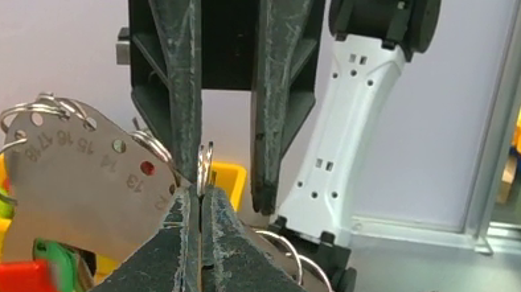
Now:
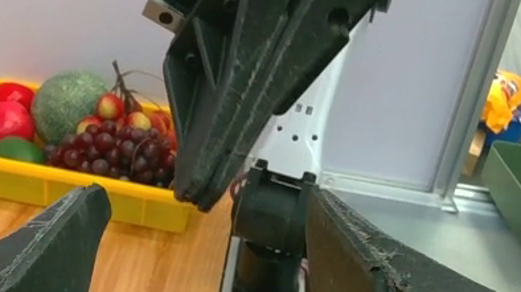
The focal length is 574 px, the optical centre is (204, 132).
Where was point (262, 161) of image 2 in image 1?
[281, 218]
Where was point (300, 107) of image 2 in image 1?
[320, 162]
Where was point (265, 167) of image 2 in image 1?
[283, 224]
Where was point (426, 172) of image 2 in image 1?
[457, 211]
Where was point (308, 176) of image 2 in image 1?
[326, 235]
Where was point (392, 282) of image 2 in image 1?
on the gripper
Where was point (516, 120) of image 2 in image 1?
out of view
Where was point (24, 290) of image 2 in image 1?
on the gripper
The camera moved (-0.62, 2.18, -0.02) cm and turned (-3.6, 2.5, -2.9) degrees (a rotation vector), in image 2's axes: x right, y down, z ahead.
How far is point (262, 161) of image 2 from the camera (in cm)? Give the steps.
Match in image 1: (281, 218)
Lens distortion: small
With the camera's turn undone = (281, 218) rotated by (3.6, -2.5, 2.9) degrees = (252, 184)
Parallax in y = 184 - 161 = 23 px
Pixels from centre = 184 - 132 = 52 px
Depth = (focal length * move down - pixels from centre * move ahead) / parallax = (574 * 2.18 - 52 * (-0.02)) / 23 = (1251.32 - (-1.04)) / 23 = 1252.36 / 23 = 54.5 cm
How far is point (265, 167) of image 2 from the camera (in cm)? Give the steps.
Match in image 1: (283, 224)
Lens distortion: small
With the camera's turn undone = (283, 224) rotated by (3.6, -2.5, 2.9) degrees = (253, 190)
Parallax in y = 190 - 167 = 23 px
Pixels from centre = 190 - 132 = 58 px
Depth = (focal length * move down - pixels from centre * move ahead) / parallax = (574 * 2.18 - 58 * (-0.02)) / 23 = (1251.32 - (-1.16)) / 23 = 1252.48 / 23 = 54.5 cm
